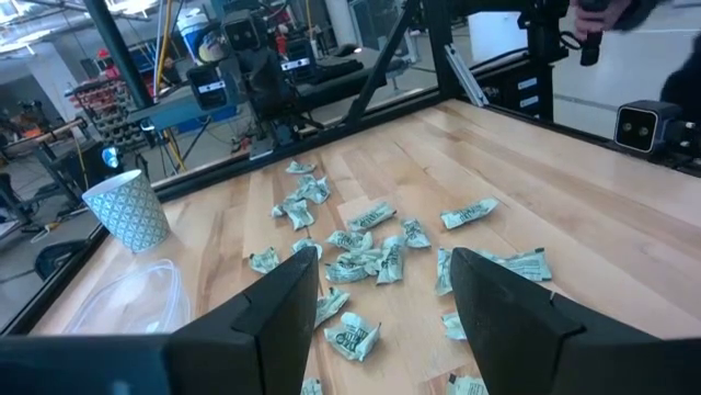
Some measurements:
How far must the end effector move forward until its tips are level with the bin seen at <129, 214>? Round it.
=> Approx. 30 cm.
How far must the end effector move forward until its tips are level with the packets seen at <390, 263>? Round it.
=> Approx. 15 cm.
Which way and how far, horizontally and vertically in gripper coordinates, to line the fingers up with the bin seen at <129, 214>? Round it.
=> 29 cm left and 11 cm down.
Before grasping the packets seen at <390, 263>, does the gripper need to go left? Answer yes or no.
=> No.
